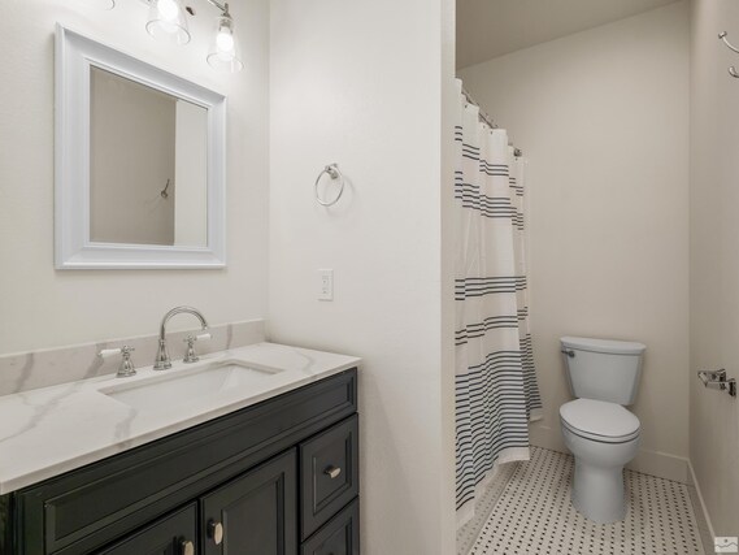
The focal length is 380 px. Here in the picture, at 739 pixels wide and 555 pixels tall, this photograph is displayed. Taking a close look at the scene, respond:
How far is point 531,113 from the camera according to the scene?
8.50 feet

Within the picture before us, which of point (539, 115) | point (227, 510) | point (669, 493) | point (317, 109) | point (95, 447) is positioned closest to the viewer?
point (95, 447)

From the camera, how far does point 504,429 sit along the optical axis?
2.01m

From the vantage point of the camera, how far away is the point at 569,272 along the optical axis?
248cm

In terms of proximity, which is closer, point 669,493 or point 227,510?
point 227,510

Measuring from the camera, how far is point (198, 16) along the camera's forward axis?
140 centimetres

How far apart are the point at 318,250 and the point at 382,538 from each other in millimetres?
1077

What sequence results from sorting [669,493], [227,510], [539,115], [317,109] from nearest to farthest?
1. [227,510]
2. [317,109]
3. [669,493]
4. [539,115]

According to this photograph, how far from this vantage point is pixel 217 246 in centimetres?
149

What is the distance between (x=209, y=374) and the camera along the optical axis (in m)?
1.33

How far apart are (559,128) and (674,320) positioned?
1351 mm

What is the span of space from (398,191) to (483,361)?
96 centimetres

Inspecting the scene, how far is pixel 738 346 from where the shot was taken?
4.16 feet

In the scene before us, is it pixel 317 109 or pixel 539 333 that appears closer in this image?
pixel 317 109

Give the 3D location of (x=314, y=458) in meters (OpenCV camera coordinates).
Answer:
(-0.17, 0.55, 1.15)

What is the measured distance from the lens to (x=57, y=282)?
108 cm

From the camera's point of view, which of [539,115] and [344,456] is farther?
[539,115]

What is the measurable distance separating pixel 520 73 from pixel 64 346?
292cm

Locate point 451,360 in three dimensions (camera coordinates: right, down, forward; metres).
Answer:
(0.28, 0.28, 1.31)

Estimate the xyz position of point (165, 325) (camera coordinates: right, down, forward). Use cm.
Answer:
(-70, 16, 130)

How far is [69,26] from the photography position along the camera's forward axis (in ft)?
3.53

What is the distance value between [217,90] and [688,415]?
292 centimetres

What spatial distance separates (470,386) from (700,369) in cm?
117
